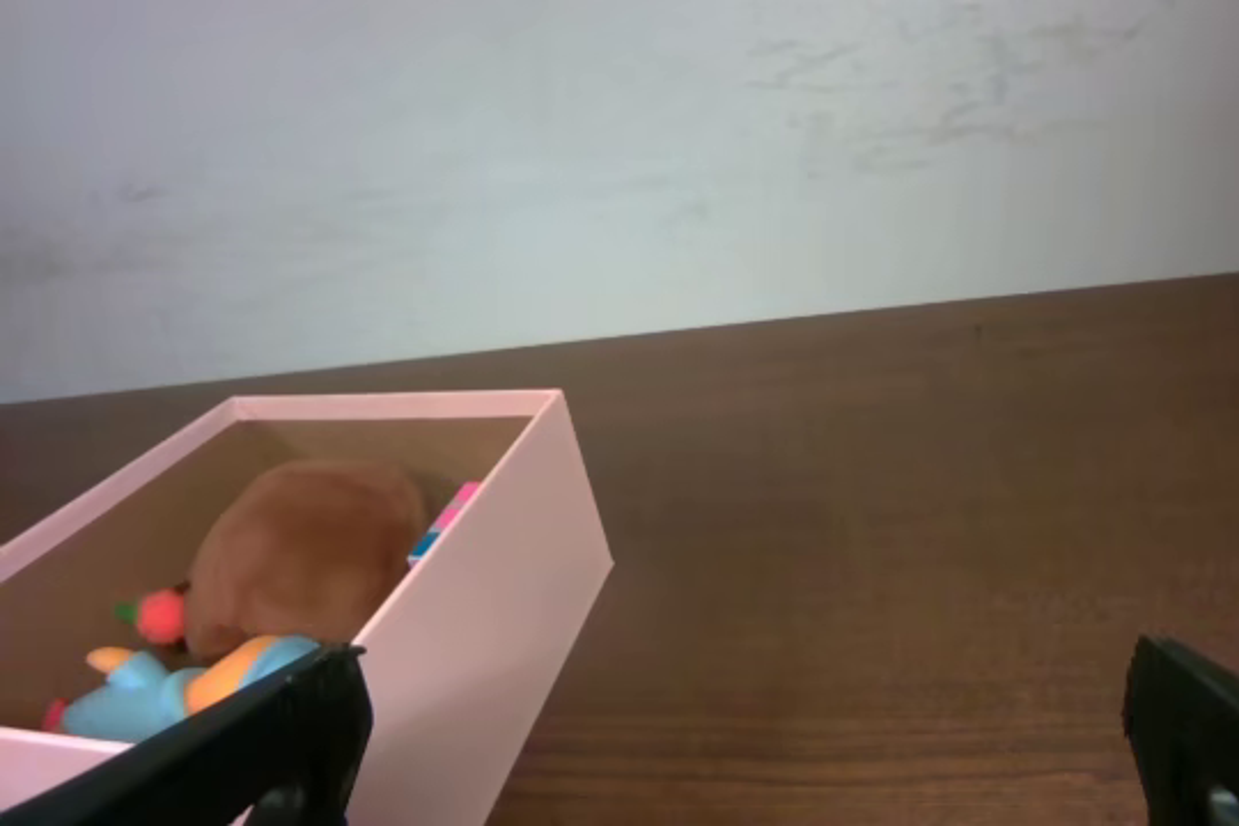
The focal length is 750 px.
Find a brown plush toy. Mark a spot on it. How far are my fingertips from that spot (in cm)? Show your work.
Where the fingertips would meet: pixel (725, 683), depth ≈ 9.5 cm
Brown plush toy: pixel (299, 572), depth ≈ 31.3 cm
Forward = object depth - fingertip depth = 31.3 - 9.5 = 21.8 cm
Right of the fingertips ≈ -18.1 cm
Down from the fingertips ≈ 3.4 cm
Total distance = sqrt(forward^2 + right^2 + down^2) = sqrt(21.8^2 + (-18.1)^2 + 3.4^2) = 28.5 cm
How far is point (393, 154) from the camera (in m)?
0.59
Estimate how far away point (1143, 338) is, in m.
0.51
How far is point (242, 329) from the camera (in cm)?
67.1
